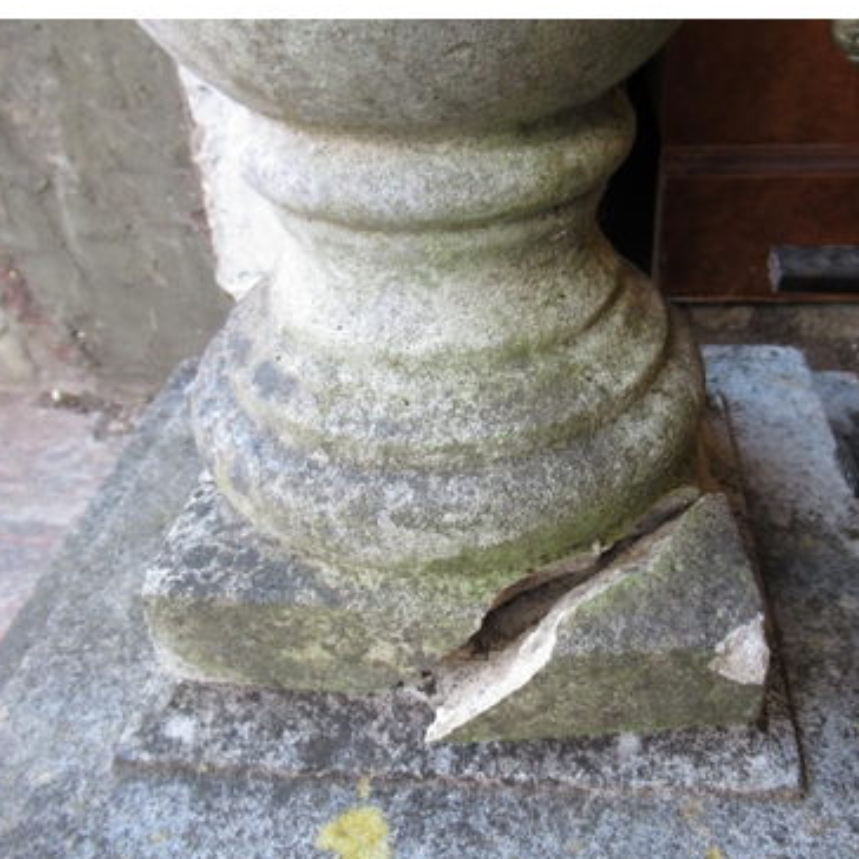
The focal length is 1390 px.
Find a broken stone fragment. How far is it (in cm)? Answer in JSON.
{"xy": [631, 645], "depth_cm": 45.7}
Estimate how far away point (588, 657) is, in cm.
45.8
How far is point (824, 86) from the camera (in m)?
0.764
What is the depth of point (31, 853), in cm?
46.3
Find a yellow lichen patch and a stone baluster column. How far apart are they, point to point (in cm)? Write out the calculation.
Yellow lichen patch: pixel (357, 841), depth ≈ 46.1 cm
Stone baluster column: pixel (418, 348), depth ≈ 46.8 cm
Gap across the image ≈ 16.6 cm
Depth gap = 46.8 - 46.1 = 0.7 cm
Distance = √(gap across the image² + depth gap²) = √(16.6² + 0.7²) = 16.6 cm
